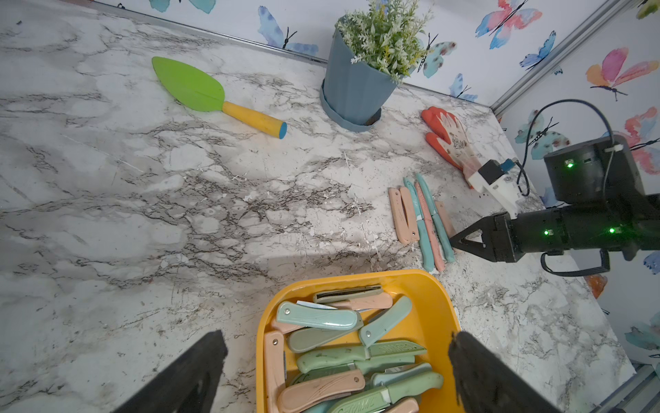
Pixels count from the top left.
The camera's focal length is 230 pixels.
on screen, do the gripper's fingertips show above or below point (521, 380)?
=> above
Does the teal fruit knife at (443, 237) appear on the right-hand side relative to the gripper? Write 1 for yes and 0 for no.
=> 1
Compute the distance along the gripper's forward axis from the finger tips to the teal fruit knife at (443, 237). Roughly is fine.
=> 30 centimeters
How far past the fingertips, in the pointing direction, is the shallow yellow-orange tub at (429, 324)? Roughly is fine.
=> 16 centimeters
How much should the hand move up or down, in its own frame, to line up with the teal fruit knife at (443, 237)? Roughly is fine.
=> down by 15 centimeters
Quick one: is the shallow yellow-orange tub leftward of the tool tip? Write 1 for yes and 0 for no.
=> 0
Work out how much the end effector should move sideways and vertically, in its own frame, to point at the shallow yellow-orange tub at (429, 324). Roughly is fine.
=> right by 14 centimeters, down by 19 centimeters
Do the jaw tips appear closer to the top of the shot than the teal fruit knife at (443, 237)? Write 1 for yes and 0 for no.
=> 0
